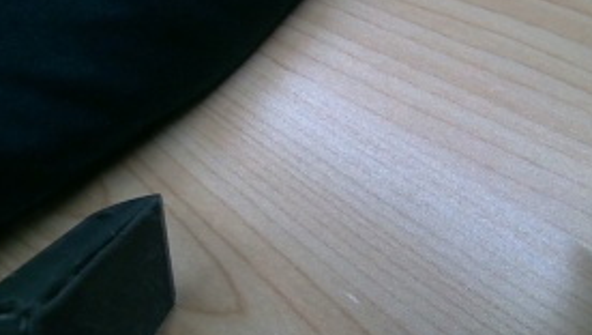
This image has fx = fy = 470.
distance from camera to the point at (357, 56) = 0.12 m
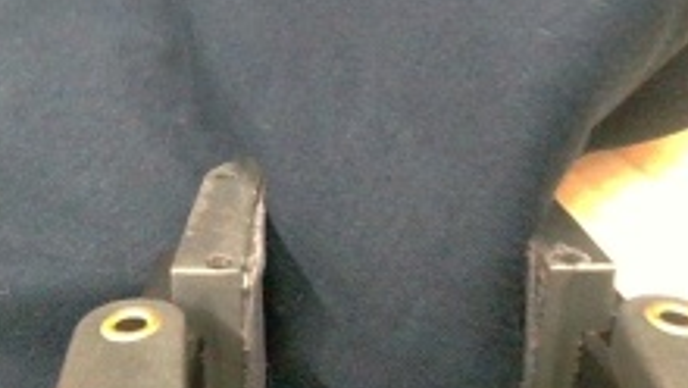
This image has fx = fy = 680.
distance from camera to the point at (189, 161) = 0.13 m
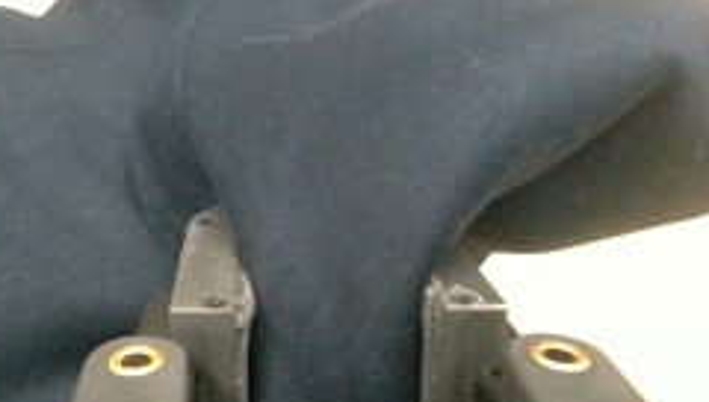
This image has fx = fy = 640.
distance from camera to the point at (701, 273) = 0.21 m
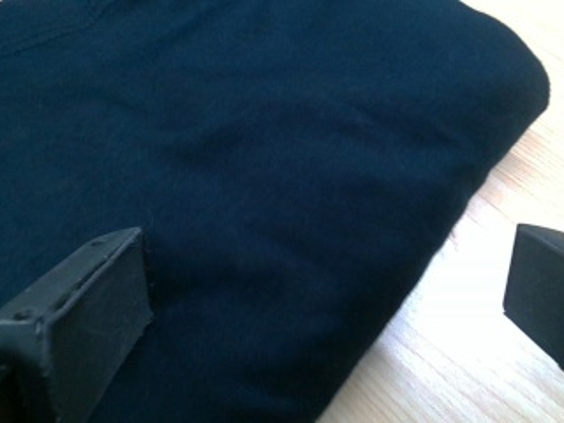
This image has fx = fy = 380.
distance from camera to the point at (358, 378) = 0.12 m
